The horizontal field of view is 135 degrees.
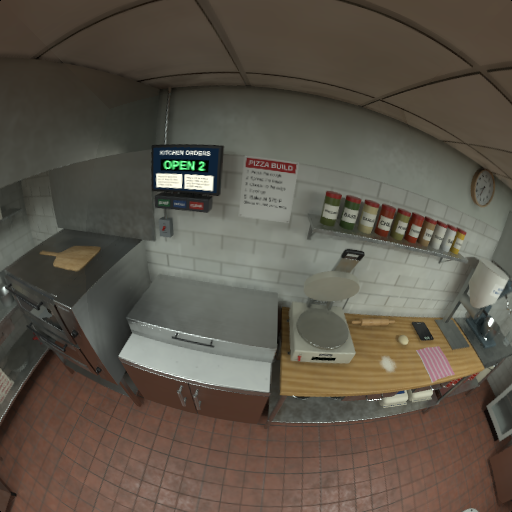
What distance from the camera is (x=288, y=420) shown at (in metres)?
1.33

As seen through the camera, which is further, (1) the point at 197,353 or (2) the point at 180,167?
(1) the point at 197,353

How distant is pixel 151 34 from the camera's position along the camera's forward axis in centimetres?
31.7

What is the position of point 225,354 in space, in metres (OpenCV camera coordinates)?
(-0.175, 0.564, 1.151)

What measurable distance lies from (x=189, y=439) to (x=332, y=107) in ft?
8.19

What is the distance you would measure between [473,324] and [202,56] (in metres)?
2.95

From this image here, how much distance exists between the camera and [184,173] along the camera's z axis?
0.98 meters

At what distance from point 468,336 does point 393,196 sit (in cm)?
167.9

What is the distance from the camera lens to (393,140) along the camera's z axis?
37.54 inches

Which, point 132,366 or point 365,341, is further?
point 365,341

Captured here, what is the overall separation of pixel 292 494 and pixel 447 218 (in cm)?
234.4

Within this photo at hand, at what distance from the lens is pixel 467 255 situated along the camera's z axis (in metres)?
1.21

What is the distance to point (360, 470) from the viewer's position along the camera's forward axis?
1030 mm

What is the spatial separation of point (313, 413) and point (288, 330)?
0.81m

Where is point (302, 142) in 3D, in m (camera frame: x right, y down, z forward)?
(0.249, -0.608, 1.040)

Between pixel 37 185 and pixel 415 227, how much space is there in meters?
3.06

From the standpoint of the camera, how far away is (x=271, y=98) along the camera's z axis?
936 mm

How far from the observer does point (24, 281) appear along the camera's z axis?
779mm

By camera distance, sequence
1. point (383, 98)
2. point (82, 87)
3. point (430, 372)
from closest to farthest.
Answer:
point (82, 87)
point (383, 98)
point (430, 372)

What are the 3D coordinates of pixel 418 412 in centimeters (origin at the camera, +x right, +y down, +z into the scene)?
(175.3, 168.9, 143.9)

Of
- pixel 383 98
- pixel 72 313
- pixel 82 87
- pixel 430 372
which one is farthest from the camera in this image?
pixel 430 372

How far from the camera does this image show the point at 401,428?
1.32m
